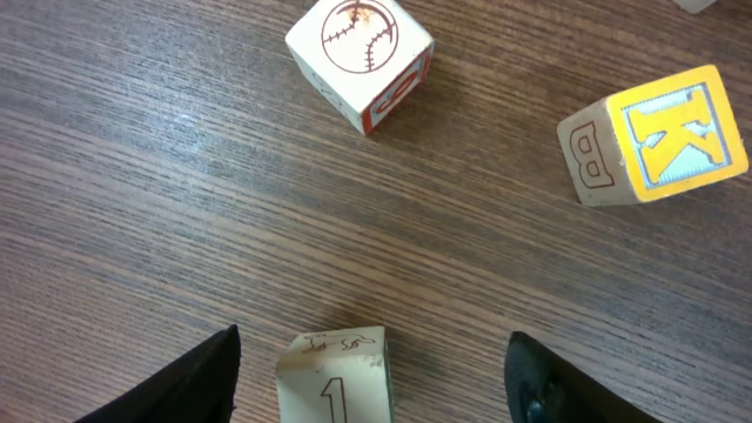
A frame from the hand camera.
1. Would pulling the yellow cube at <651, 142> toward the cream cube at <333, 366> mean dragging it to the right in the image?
no
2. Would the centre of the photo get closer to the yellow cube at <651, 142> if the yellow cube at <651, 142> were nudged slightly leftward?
yes
